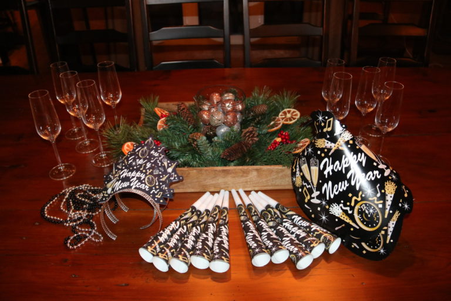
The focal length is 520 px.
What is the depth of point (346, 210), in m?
1.043
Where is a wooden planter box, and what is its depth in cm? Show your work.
Position in the image: (229, 174)
Endpoints: (141, 117), (292, 187)
Span in pixels = √((292 - 141)² + (187 - 117)²) = 166 px
Physical span ≈ 38.8 cm
Distance from the camera = focal length × physical span / span in pixels = 520 × 38.8 / 166 = 121.5 cm
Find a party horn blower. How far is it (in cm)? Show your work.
Position in the image: (306, 225)
Endpoints: (258, 192), (339, 246)
Span in pixels = √((339 - 258)² + (246 - 192)²) = 97 px
Physical span ≈ 20.0 cm
Distance from the camera = focal length × physical span / span in pixels = 520 × 20.0 / 97 = 107.2 cm
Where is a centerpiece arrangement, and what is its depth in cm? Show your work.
Position in the image: (219, 130)
Endpoints: (103, 131), (309, 130)
Span in pixels = √((309 - 103)² + (131 - 130)²) = 206 px
Physical span ≈ 51.8 cm
Distance from the camera = focal length × physical span / span in pixels = 520 × 51.8 / 206 = 130.8 cm
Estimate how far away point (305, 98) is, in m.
1.622
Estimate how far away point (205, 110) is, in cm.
129.6
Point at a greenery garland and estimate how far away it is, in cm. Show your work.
Position in the image: (215, 145)
Endpoints: (106, 138), (310, 131)
Span in pixels = √((310 - 106)² + (138 - 131)²) = 204 px
Physical span ≈ 51.5 cm
Distance from the camera = focal length × physical span / span in pixels = 520 × 51.5 / 204 = 131.3 cm
